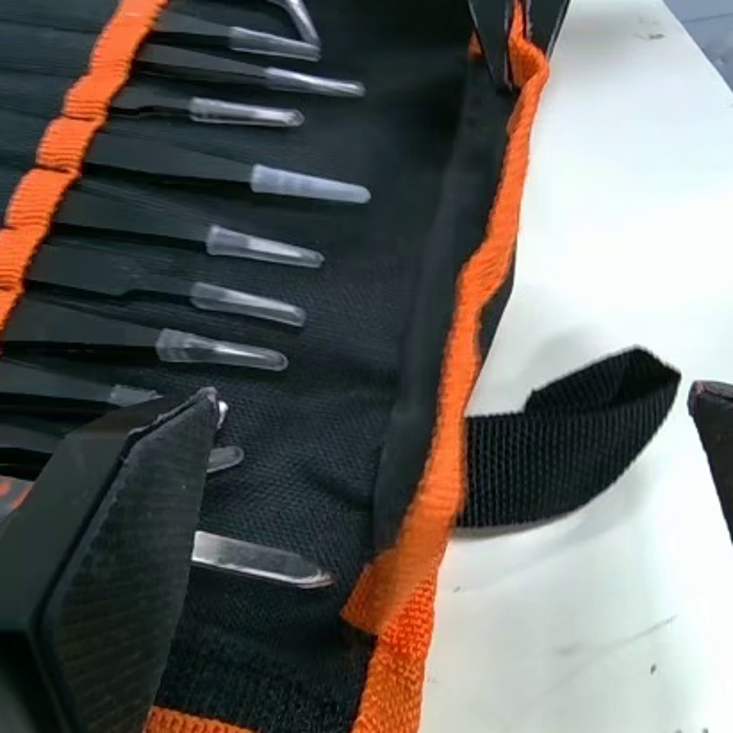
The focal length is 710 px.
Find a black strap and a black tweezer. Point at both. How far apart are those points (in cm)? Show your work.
Black strap: pixel (541, 461), depth: about 12.9 cm
Black tweezer: pixel (41, 327), depth: about 13.5 cm
Gap across the image: about 9.8 cm
Depth gap = 13.5 - 12.9 = 0.6 cm
Distance = sqrt(gap across the image^2 + depth gap^2) = sqrt(9.8^2 + 0.6^2) = 9.8 cm
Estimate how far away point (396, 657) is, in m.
0.110
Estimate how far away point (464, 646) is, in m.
0.117
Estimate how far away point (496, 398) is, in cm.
14.0
